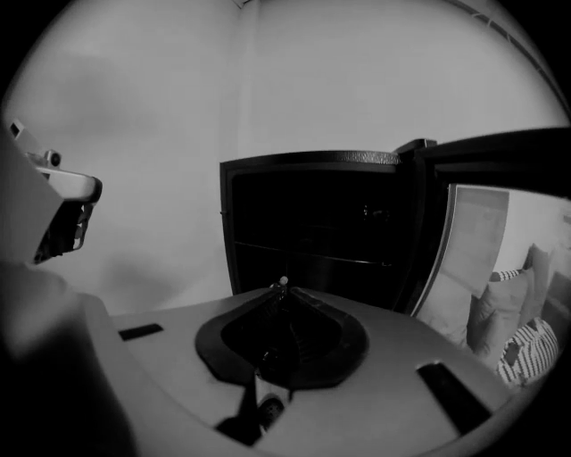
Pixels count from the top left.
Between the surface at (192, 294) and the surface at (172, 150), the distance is 64.9 cm.
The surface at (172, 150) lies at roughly 40.7 cm from the camera.
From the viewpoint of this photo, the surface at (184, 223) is 50.3 cm away.
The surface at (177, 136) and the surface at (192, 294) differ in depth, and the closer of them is the surface at (177, 136).
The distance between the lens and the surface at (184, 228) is 50.4 cm.
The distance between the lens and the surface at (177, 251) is 47.9 cm.
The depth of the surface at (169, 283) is 43.3 cm.
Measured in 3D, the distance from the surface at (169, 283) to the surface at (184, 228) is 24.7 cm.
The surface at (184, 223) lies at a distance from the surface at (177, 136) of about 37.4 cm.
